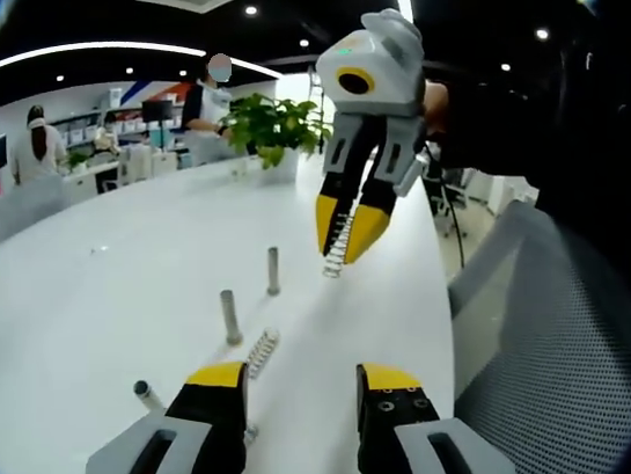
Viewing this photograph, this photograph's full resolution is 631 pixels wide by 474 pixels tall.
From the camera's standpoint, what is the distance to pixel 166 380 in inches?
6.07

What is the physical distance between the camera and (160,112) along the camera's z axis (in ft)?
8.771

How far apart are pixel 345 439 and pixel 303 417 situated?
0.119 ft

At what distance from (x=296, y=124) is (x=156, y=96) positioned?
4.710m

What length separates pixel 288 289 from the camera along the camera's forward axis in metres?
0.299

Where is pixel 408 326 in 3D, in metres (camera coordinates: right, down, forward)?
(0.104, 0.098, 0.247)

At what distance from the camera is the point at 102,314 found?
20.2 cm

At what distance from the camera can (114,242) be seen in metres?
0.372

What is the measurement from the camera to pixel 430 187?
3.186m

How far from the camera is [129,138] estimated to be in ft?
9.977

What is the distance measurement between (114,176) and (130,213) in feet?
7.843

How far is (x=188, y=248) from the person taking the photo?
37.3cm

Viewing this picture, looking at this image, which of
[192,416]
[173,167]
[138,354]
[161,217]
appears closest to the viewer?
[192,416]

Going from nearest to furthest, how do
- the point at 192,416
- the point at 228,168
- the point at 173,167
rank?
the point at 192,416 < the point at 228,168 < the point at 173,167

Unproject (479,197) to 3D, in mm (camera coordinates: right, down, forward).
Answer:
(3209, -806, 3967)

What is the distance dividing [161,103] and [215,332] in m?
3.801

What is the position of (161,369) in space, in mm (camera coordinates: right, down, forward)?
(-138, 117, 164)

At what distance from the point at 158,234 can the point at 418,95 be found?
48.4 cm

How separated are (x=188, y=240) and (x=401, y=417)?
433 millimetres

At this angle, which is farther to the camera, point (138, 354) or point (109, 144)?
point (109, 144)

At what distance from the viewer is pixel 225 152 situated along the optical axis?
4.650 feet

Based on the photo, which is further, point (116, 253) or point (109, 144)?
point (109, 144)

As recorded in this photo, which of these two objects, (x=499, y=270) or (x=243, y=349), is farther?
(x=499, y=270)
